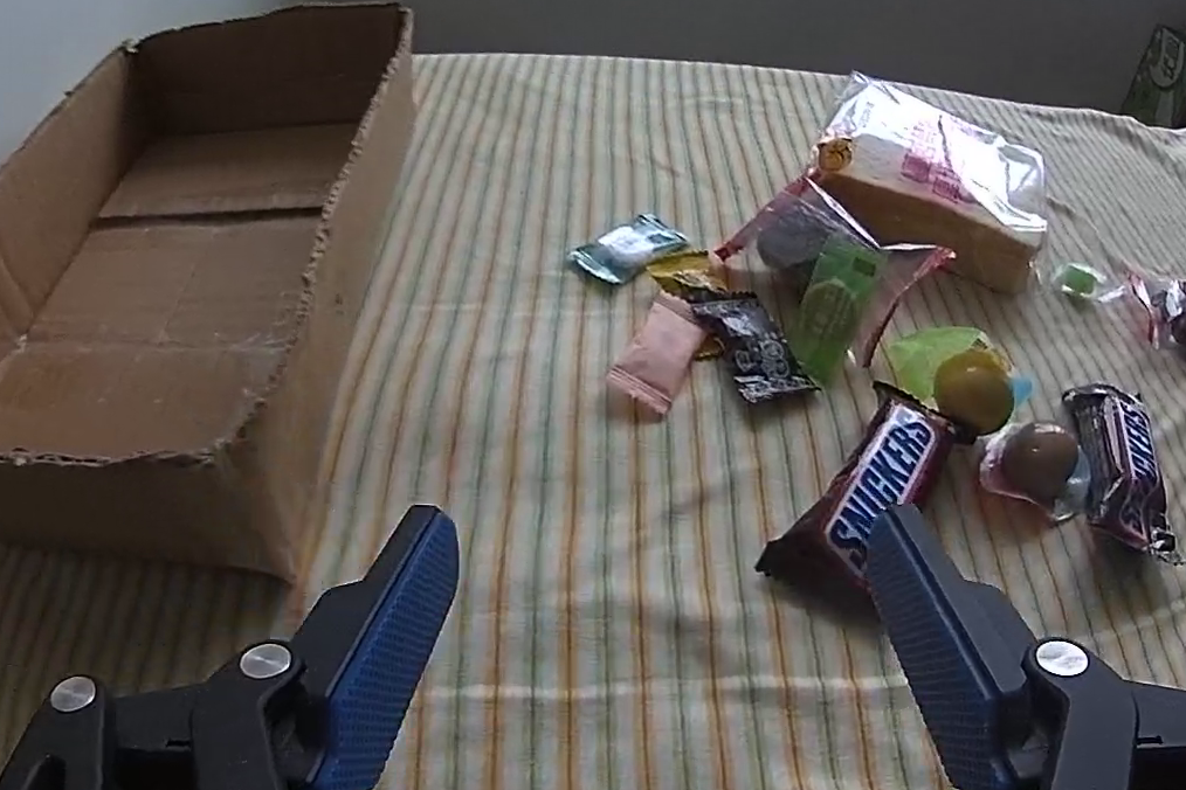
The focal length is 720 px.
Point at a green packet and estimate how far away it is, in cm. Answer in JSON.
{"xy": [824, 327], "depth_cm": 23.9}
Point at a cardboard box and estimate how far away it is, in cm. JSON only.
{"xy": [115, 365], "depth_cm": 20.3}
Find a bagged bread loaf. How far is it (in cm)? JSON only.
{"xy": [921, 174], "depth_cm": 28.3}
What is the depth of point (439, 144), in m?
0.325
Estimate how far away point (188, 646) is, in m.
0.146
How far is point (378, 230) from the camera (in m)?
0.262
